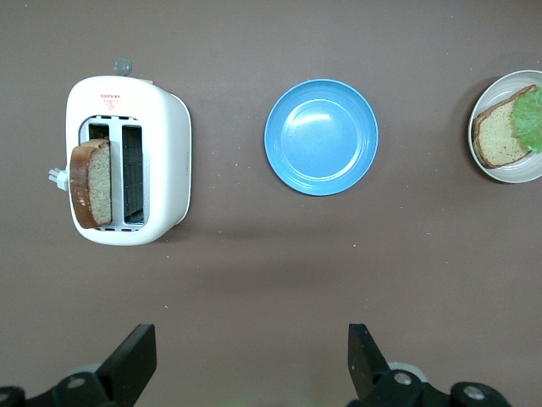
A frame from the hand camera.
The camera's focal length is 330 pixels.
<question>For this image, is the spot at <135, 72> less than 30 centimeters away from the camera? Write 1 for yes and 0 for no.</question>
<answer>0</answer>
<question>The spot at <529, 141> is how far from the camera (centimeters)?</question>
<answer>about 58.0 centimeters</answer>
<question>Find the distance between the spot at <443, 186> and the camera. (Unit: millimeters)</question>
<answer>about 623 millimeters</answer>
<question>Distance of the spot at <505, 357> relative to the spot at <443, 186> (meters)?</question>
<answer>about 0.405 meters</answer>
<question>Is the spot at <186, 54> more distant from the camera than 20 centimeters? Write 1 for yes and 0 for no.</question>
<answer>1</answer>
